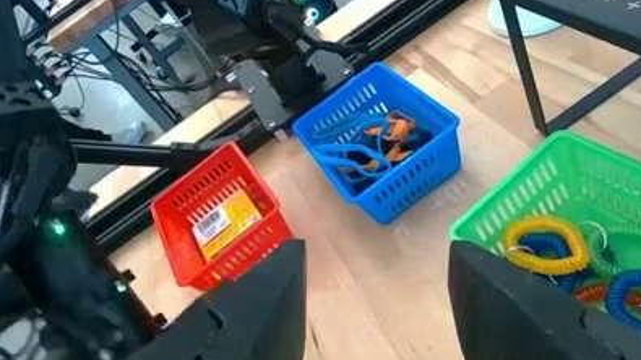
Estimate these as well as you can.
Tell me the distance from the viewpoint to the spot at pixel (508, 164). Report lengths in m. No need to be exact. 0.44
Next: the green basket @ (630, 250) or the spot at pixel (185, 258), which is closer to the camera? green basket @ (630, 250)
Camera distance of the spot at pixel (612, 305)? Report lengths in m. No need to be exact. 0.31
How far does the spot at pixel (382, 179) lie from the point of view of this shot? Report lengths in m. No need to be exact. 0.43
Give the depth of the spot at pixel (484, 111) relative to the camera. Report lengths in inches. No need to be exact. 20
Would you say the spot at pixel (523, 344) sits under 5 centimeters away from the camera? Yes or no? No
